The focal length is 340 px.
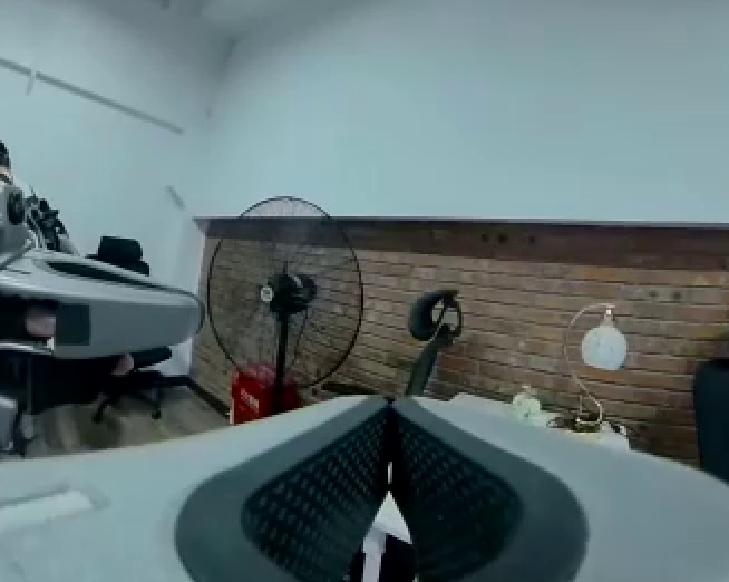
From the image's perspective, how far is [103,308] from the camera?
12.7 centimetres

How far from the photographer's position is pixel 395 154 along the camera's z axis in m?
1.42

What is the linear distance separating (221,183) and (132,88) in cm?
106.3

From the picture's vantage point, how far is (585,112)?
930 millimetres

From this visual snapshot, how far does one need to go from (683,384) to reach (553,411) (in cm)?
46.8

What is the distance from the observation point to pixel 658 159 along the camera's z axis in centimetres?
79.7

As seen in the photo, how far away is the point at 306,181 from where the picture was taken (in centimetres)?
175.8

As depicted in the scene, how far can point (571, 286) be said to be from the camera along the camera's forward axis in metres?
1.10

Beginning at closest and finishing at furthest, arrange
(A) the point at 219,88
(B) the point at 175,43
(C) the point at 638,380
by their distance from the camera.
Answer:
1. (C) the point at 638,380
2. (B) the point at 175,43
3. (A) the point at 219,88

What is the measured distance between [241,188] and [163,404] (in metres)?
1.67

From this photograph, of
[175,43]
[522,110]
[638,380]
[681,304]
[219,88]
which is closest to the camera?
[681,304]

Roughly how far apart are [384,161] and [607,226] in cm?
97.4

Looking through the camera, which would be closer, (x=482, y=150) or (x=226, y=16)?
(x=482, y=150)

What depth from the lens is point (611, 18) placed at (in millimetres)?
820

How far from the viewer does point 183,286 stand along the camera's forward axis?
2.68m

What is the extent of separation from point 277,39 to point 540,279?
7.990ft

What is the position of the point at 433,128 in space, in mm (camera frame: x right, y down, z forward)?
(288, -688, 1300)

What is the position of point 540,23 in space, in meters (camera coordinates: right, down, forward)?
(0.707, -1.071, 0.991)

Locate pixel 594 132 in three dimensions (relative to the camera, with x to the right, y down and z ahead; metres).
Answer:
(0.788, -0.524, 0.918)

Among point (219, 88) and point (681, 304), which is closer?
point (681, 304)

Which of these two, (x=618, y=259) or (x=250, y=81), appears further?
(x=250, y=81)

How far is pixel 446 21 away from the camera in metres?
1.25

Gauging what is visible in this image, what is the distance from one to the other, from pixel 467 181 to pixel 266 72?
1.85m
